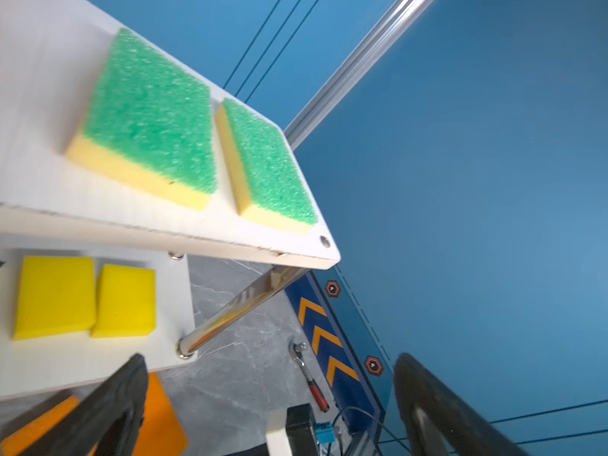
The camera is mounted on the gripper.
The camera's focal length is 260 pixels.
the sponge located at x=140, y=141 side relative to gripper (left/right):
left
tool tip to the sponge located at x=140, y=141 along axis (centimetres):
6.8
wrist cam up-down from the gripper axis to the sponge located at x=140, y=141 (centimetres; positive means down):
-6.5
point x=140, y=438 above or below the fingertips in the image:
below
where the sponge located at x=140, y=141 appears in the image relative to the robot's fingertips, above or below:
above
